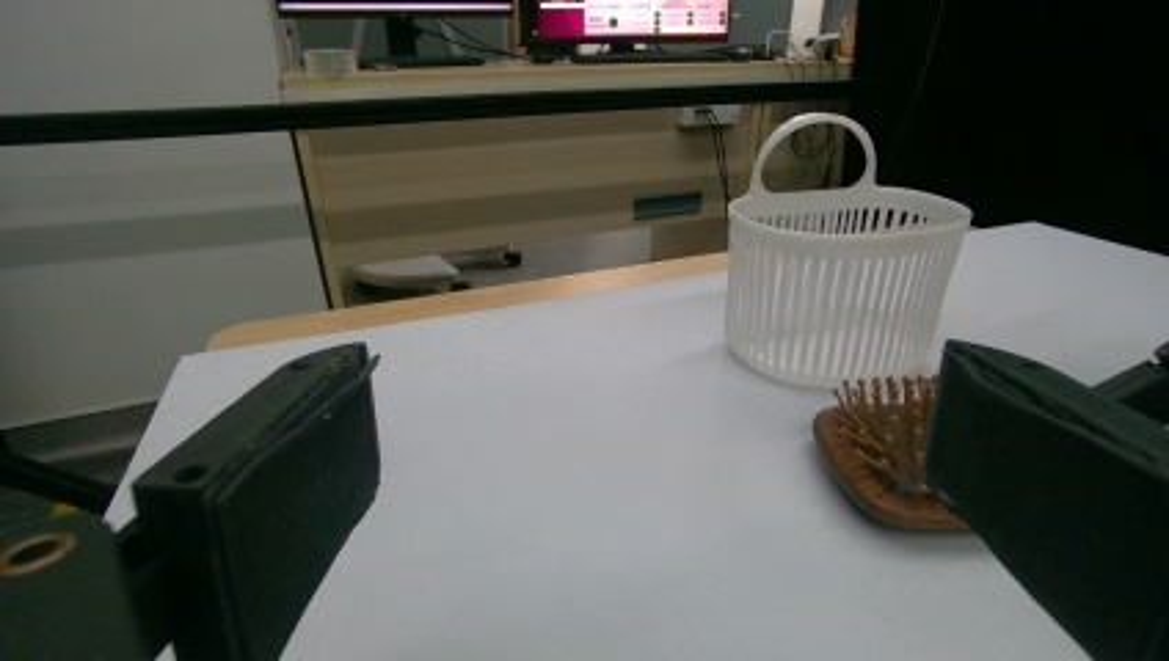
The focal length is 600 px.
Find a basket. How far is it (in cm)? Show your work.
Position in the image: (845, 252)
Endpoints: (732, 226), (944, 286)
Apparent size = √((944 - 732)² + (286 - 226)²) = 220 px
Physical size ≈ 11.8 cm
Distance from the camera = focal length · physical size / apparent size = 600 · 11.8 / 220 = 32.2 cm
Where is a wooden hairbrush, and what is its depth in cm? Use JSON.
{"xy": [869, 431], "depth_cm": 27.8}
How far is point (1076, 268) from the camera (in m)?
0.528
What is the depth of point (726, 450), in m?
0.294
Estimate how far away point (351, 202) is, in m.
1.353
